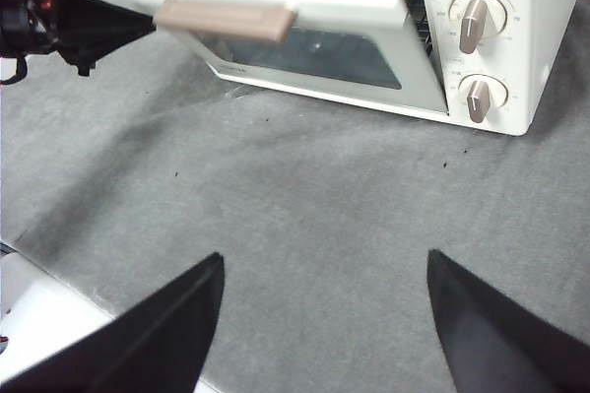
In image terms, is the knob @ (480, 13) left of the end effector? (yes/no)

no

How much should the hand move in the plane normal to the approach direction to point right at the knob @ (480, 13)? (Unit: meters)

right by 0.096 m, up by 0.057 m

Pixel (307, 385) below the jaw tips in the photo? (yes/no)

yes

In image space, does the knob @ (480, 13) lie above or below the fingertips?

above

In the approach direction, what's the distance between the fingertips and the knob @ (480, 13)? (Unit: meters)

about 0.183 m

